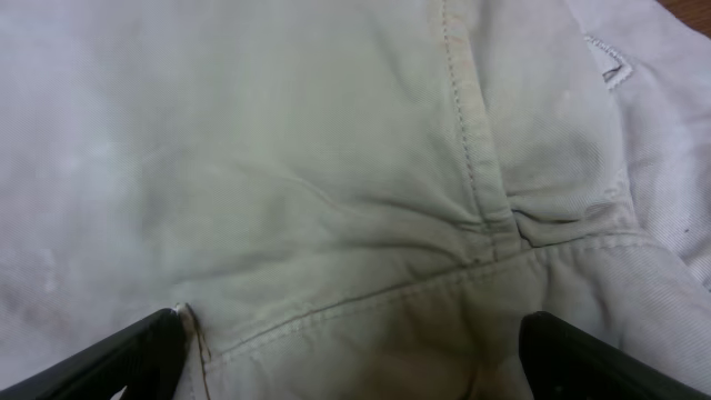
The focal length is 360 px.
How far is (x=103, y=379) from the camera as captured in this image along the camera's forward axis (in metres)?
0.066

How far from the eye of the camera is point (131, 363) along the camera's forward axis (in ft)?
0.243

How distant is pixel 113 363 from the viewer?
69 millimetres

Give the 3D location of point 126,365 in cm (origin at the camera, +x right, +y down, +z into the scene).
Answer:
(-4.6, 3.4, 7.2)

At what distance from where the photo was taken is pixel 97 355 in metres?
0.066

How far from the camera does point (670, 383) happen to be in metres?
0.059

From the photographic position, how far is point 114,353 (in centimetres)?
7.0

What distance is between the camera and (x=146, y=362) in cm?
7.9

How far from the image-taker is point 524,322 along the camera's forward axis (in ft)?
0.313

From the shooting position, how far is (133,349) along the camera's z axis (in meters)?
0.074
